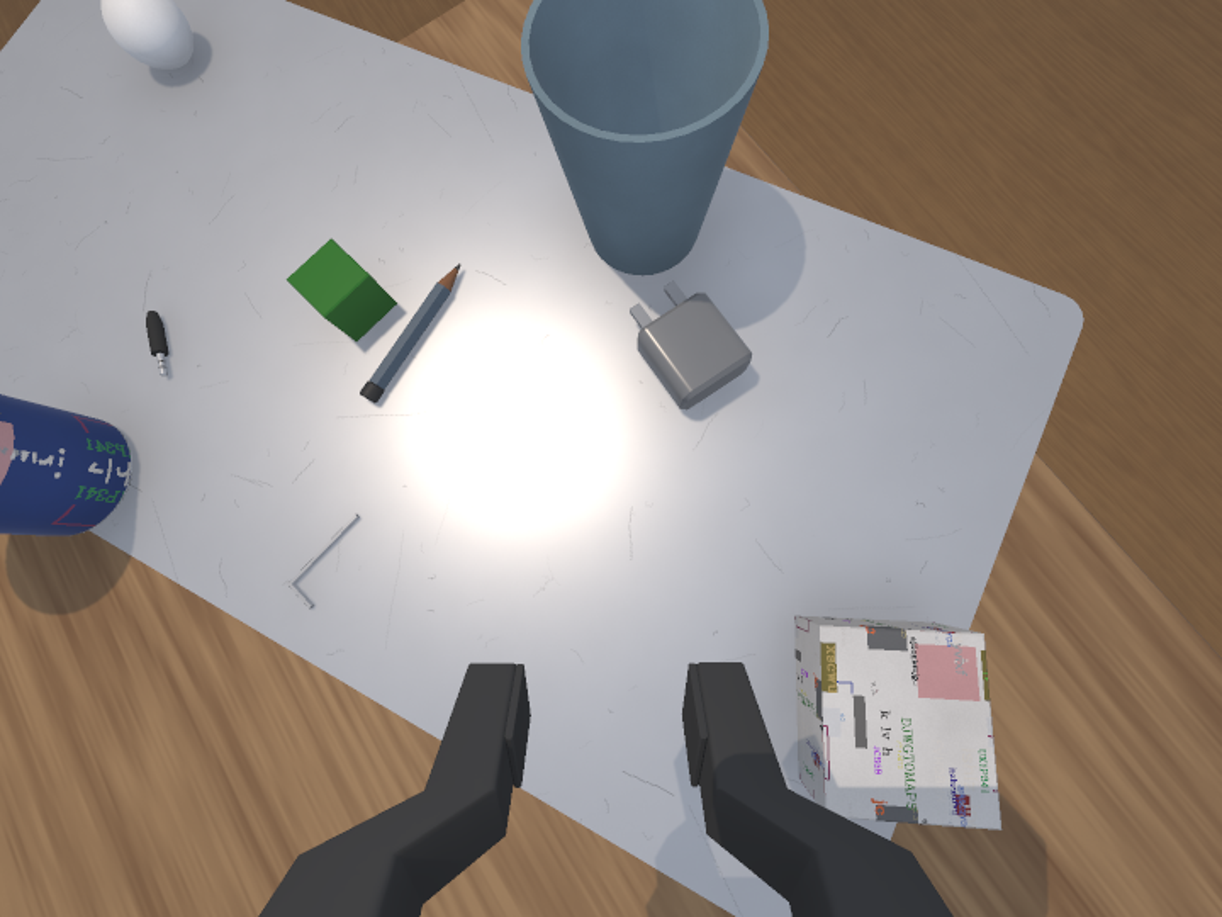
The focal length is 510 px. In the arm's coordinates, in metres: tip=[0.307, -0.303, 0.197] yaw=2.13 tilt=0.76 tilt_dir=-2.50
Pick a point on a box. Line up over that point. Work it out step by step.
Box: pixel (896, 722)
Going straight down, the gripper lands at: (628, 612)
Gap right in the picture ≈ 0.108 m
Gap up in the picture ≈ -0.037 m
Picture right, in the arm's axes = (cos(yaw), sin(yaw)) = (cos(2.13), sin(2.13)) = (-0.531, 0.848)
Picture up, in the arm's axes = (-sin(yaw), cos(yaw)) = (-0.848, -0.531)
Move = gap right * picture right + gap up * picture up = 0.108 * (-0.531, 0.848) + (-0.037) * (-0.848, -0.531) = (-0.026, 0.111) m
Goal = tip + move = (0.307, -0.303) + (-0.026, 0.111) = (0.281, -0.192) m
Distance to move = sqrt((-0.026)^2 + 0.111^2) = 0.114 m
Already lined up (within 0.02 m)? 0.114 >= 0.02, so no
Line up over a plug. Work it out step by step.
Plug: pixel (691, 347)
Going straight down, the gripper lands at: (628, 612)
Gap right in the picture ≈ 0.032 m
Gap up in the picture ≈ 0.129 m
Picture right, in the arm's axes = (cos(yaw), sin(yaw)) = (cos(2.13), sin(2.13)) = (-0.531, 0.848)
Picture up, in the arm's axes = (-sin(yaw), cos(yaw)) = (-0.848, -0.531)
Move = gap right * picture right + gap up * picture up = 0.032 * (-0.531, 0.848) + 0.129 * (-0.848, -0.531) = (-0.126, -0.041) m
Goal = tip + move = (0.307, -0.303) + (-0.126, -0.041) = (0.181, -0.344) m
Distance to move = sqrt((-0.126)^2 + (-0.041)^2) = 0.133 m
Already lined up (within 0.02 m)? 0.133 >= 0.02, so no
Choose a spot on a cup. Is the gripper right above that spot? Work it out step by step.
Cup: pixel (644, 92)
Going straight down, the gripper lands at: (628, 612)
Gap right in the picture ≈ 0.010 m
Gap up in the picture ≈ 0.250 m
Picture right, in the arm's axes = (cos(yaw), sin(yaw)) = (cos(2.13), sin(2.13)) = (-0.531, 0.848)
Picture up, in the arm's axes = (-sin(yaw), cos(yaw)) = (-0.848, -0.531)
Move = gap right * picture right + gap up * picture up = 0.010 * (-0.531, 0.848) + 0.250 * (-0.848, -0.531) = (-0.217, -0.124) m
Goal = tip + move = (0.307, -0.303) + (-0.217, -0.124) = (0.090, -0.427) m
Distance to move = sqrt((-0.217)^2 + (-0.124)^2) = 0.250 m
Lined up (within 0.02 m)? 0.250 >= 0.02, so no
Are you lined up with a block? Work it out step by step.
Block: pixel (341, 291)
Going straight down, the gripper lands at: (628, 612)
Gap right in the picture ≈ -0.146 m
Gap up in the picture ≈ 0.161 m
Picture right, in the arm's axes = (cos(yaw), sin(yaw)) = (cos(2.13), sin(2.13)) = (-0.531, 0.848)
Picture up, in the arm's axes = (-sin(yaw), cos(yaw)) = (-0.848, -0.531)
Move = gap right * picture right + gap up * picture up = -0.146 * (-0.531, 0.848) + 0.161 * (-0.848, -0.531) = (-0.059, -0.209) m
Goal = tip + move = (0.307, -0.303) + (-0.059, -0.209) = (0.248, -0.512) m
Distance to move = sqrt((-0.059)^2 + (-0.209)^2) = 0.217 m
Lined up (within 0.02 m)? 0.217 >= 0.02, so no
